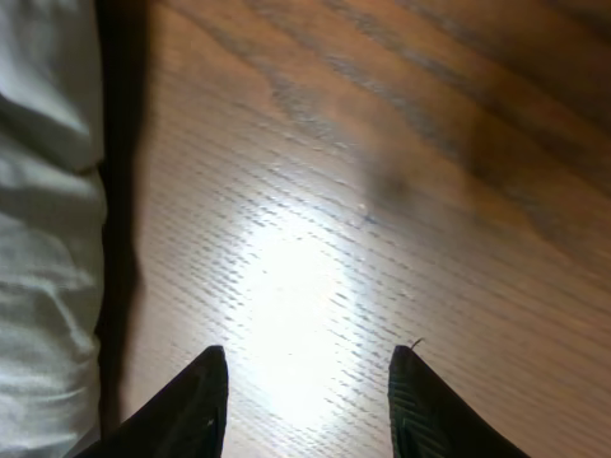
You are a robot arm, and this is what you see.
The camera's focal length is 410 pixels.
What depth would a depth sensor at the camera report for point (9,283)?
15.1 cm
What depth would a depth sensor at the camera report for point (522,140)?
12.0 cm
What depth would a depth sensor at the camera report for point (441,192)?
13.1 cm
What depth would a depth sensor at the camera report for point (351,373)?
16.1 cm
What depth would a depth sensor at the camera report for point (404,195)?
13.5 cm
What depth would a depth sensor at the camera report for point (222,341)?
17.6 cm
Distance from camera to point (606,106): does it exceed 7 cm?
Yes
I need the actual distance from point (441,192) to point (9,283), not the on-screen one.
15.6 cm
